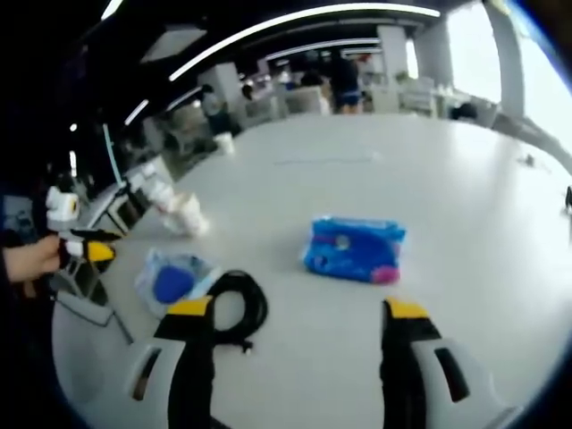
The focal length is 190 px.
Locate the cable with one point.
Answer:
(234, 308)

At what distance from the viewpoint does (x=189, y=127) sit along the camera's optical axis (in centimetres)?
329.6

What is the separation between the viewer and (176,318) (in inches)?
3.04

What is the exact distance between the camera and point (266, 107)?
256.4cm

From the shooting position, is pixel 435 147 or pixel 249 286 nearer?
pixel 249 286

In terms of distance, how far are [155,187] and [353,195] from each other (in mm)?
405

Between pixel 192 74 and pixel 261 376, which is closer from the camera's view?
pixel 261 376

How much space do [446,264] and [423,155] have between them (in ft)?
1.19

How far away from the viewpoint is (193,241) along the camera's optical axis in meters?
0.36

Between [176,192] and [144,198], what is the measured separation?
153.4 cm

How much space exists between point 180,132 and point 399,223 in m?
4.07

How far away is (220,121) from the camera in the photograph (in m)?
2.99

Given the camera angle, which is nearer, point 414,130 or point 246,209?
point 246,209

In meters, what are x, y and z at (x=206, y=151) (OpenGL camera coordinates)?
(-1.830, 1.392, -3.454)

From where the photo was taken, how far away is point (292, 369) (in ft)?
0.52

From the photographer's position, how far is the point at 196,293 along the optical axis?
219mm

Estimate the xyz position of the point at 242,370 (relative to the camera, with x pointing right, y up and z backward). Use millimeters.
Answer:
(-60, -174, -161)

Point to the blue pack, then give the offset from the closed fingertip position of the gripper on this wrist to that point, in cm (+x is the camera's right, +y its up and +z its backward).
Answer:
(355, 248), offset (6.9, 1.5, -11.5)

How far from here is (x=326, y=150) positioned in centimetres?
54.7
